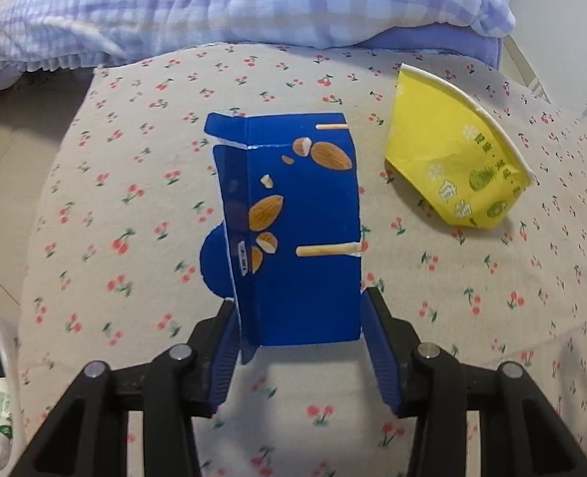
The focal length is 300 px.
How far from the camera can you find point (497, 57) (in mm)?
266

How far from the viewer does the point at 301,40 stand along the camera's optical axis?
25.3 cm

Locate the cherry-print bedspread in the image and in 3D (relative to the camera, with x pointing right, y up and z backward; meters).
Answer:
(484, 352), at (0.122, -0.075, -0.153)

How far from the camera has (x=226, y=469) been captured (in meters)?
0.12

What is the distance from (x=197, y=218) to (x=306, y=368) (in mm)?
109

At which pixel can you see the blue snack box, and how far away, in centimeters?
(295, 226), 12.0 centimeters

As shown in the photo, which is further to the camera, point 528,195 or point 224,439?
point 528,195

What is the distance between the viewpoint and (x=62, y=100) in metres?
0.65

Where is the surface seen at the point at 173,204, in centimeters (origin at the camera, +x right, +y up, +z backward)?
(-7.8, 2.1, -18.2)

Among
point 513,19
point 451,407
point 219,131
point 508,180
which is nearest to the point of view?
point 451,407

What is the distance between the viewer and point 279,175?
0.12 metres

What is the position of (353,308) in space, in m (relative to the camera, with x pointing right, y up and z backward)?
(0.026, -0.030, -0.124)

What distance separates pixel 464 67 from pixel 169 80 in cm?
31.8

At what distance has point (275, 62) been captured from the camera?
0.820 feet

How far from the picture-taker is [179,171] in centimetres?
19.2

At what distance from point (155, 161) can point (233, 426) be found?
17.9cm

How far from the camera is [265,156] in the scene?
11.6 cm

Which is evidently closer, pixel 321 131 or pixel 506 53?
pixel 321 131

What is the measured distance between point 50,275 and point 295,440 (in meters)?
0.19
